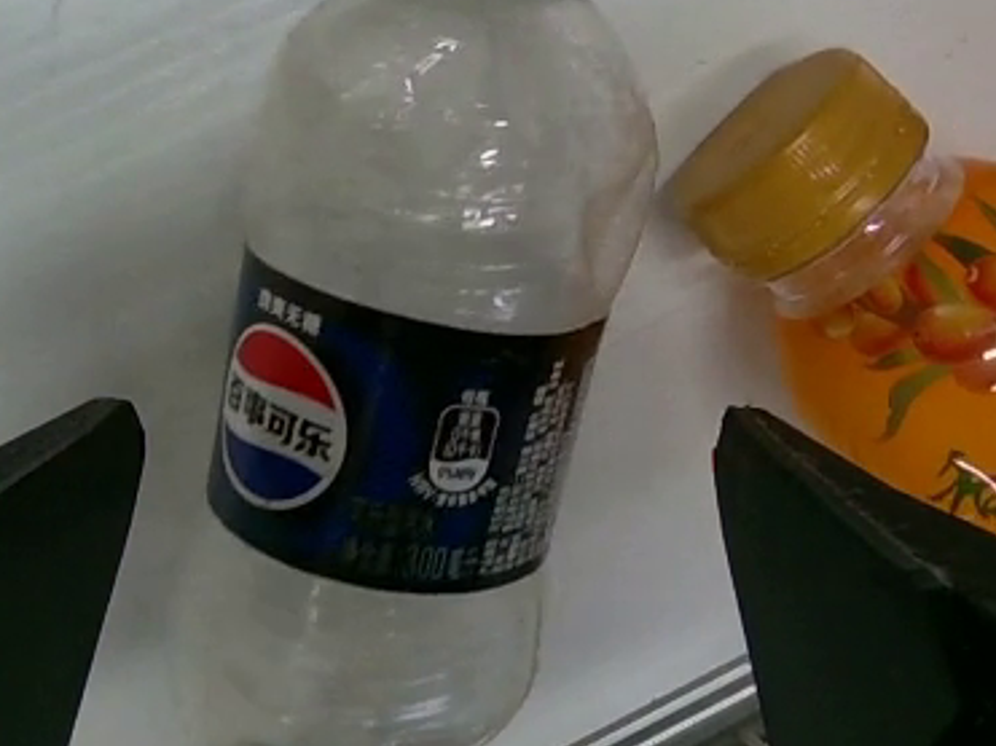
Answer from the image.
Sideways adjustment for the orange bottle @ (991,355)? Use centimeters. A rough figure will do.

9 cm to the right.

